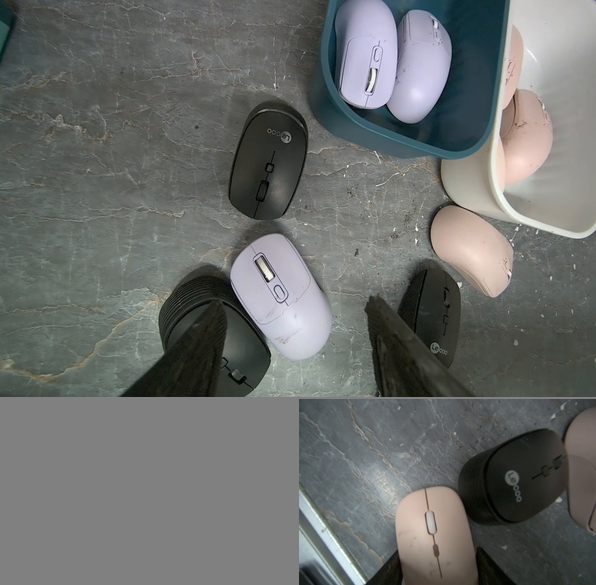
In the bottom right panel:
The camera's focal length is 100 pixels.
Q: Straight-line distance, gripper fingertips to the black mouse at column 512, row 483, in cm?
A: roughly 7.7 cm
